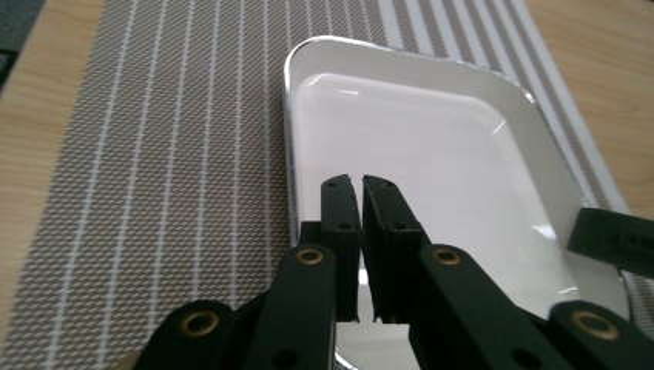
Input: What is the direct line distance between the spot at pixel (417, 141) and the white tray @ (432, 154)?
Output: 0.011 m
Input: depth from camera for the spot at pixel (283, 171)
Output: 0.147 m
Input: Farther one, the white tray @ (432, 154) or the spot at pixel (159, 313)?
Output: The white tray @ (432, 154)
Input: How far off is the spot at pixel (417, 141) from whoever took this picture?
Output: 0.179 m
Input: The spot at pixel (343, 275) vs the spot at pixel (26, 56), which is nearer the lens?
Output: The spot at pixel (343, 275)
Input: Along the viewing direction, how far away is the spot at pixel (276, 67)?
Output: 0.172 m
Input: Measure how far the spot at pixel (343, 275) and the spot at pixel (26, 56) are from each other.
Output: 0.155 m
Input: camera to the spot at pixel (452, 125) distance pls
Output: 0.193 m
